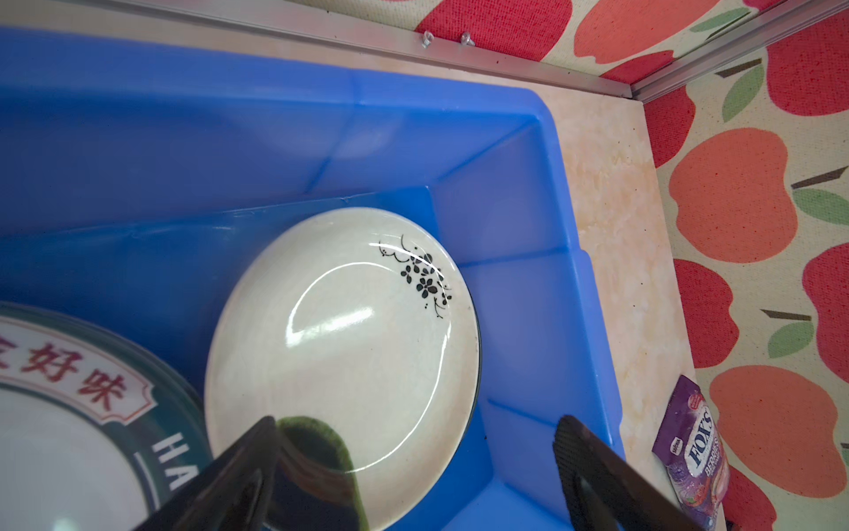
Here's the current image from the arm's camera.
To hold on to the part of the blue plastic bin at (169, 151) with a single half-width crop, which side should I cut away, left or right? Answer in JSON. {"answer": "right"}
Suppose the planner mirrors the frame horizontally. Which side, left or right, holds the blue plastic bin at (169, 151)? Answer in JSON. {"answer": "right"}
